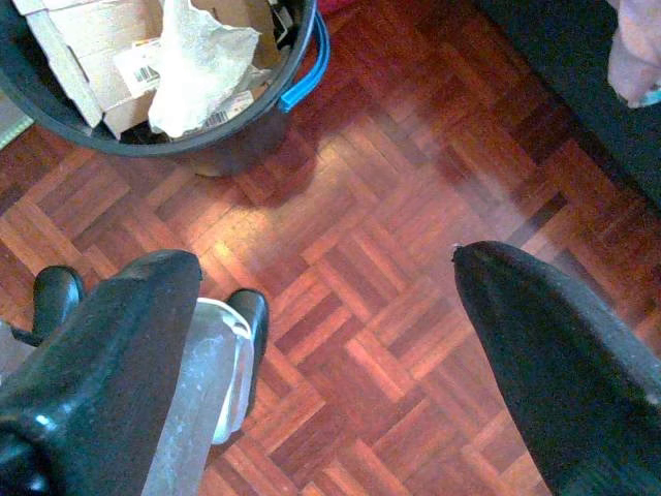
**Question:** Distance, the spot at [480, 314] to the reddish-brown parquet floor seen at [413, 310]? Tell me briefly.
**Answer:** Somewhere around 0.579 m.

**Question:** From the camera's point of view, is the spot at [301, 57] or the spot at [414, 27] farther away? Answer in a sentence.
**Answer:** That's the spot at [414, 27].

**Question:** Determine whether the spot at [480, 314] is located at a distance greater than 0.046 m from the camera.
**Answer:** yes

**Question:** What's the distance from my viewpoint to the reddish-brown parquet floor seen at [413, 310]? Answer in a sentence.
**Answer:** The depth is 0.657 m.

